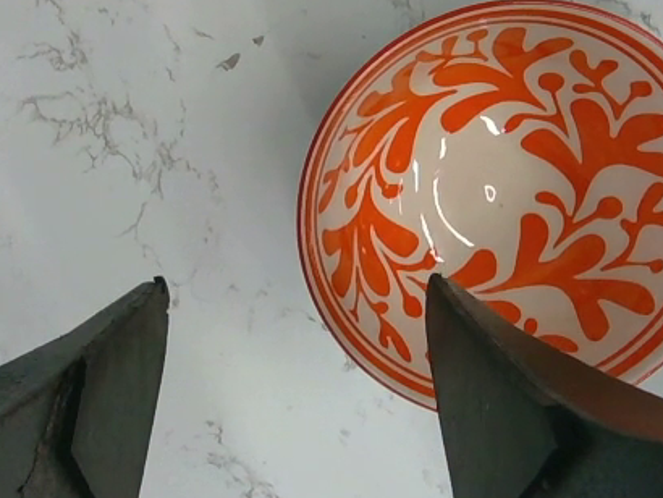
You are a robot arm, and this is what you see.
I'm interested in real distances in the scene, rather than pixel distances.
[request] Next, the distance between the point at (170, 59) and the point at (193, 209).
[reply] Approximately 6.3 centimetres
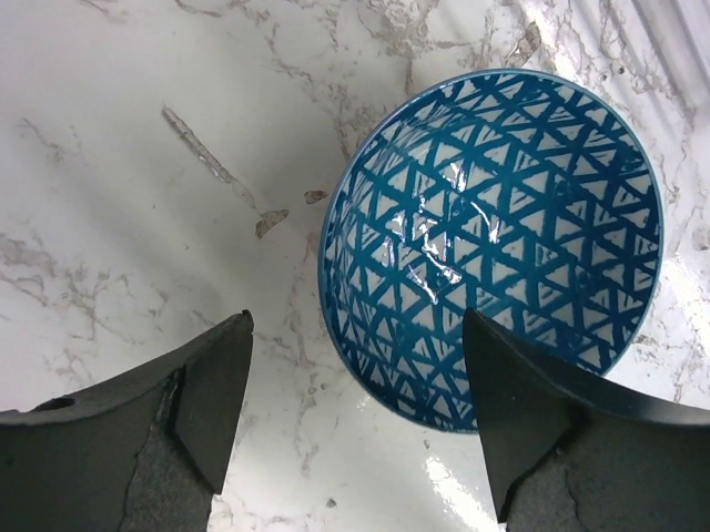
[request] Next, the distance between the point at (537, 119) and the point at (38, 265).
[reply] Approximately 19.0 centimetres
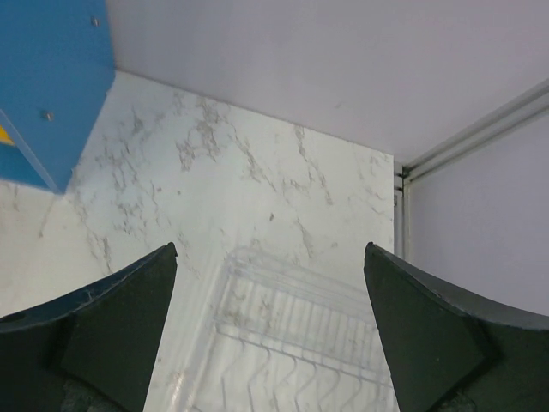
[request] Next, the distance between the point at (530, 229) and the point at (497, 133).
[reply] Approximately 15.4 centimetres
